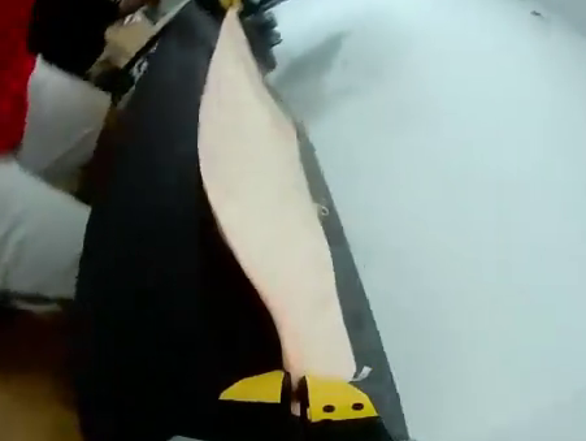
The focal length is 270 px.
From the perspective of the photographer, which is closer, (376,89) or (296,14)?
(376,89)

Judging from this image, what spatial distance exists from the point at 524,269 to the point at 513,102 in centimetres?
61.4

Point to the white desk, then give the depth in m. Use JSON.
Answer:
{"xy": [509, 195], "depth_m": 0.611}

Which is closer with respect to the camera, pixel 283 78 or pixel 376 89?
pixel 376 89

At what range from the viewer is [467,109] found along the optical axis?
76.8 cm

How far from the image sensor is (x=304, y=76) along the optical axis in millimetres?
1250

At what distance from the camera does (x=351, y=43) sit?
119.5 cm

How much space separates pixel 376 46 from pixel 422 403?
1452 millimetres

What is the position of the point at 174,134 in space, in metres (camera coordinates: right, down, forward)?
(-0.120, -0.089, 0.252)

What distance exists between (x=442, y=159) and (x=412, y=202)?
18.2cm

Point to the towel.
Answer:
(263,182)

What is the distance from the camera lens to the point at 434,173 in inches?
29.93

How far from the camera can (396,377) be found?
0.60 metres

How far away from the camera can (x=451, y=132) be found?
2.542ft

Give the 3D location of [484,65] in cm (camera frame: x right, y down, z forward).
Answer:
(76.6, -66.2, 78.5)

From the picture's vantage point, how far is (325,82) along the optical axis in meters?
1.16

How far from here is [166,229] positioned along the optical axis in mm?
191

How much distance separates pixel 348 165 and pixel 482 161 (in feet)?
1.50

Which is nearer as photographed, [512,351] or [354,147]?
[512,351]
